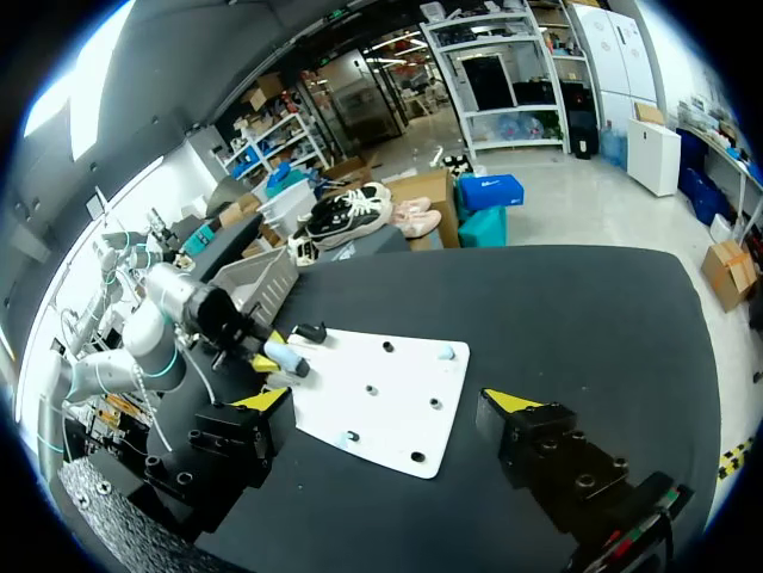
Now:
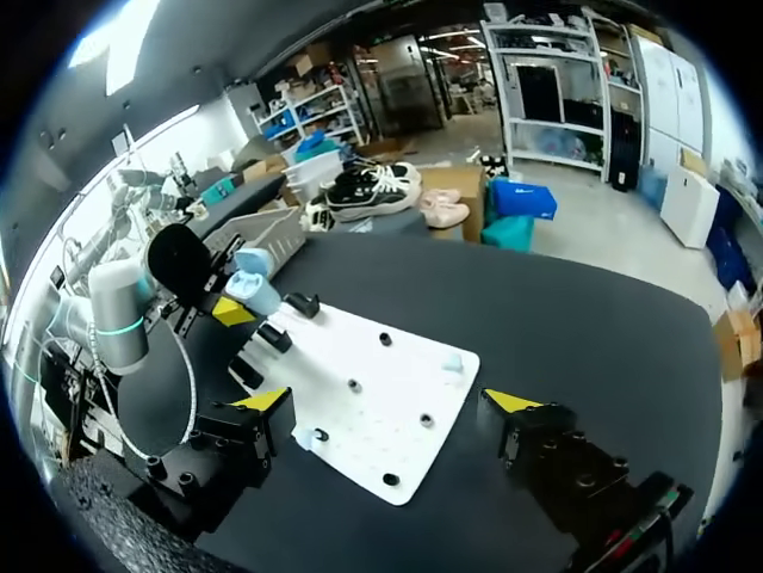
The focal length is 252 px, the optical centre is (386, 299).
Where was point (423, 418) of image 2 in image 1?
[432, 402]
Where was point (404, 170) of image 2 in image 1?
[374, 190]
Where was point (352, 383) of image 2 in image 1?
[369, 388]
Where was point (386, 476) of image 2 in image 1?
[414, 455]
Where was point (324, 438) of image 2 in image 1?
[356, 438]
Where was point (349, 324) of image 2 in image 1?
[355, 340]
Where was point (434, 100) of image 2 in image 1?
[389, 109]
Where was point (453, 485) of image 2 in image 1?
[469, 451]
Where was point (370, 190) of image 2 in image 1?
[346, 215]
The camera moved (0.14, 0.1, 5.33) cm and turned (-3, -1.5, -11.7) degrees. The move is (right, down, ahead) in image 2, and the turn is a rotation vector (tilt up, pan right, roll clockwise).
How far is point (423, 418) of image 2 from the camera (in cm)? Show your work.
In image 1: (432, 402)
Lens distortion: too large to triangulate
Estimated depth ≈ 19.8 cm
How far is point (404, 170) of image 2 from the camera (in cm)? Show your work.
In image 1: (374, 190)
Lens distortion: too large to triangulate
Estimated depth ≈ 76.0 cm
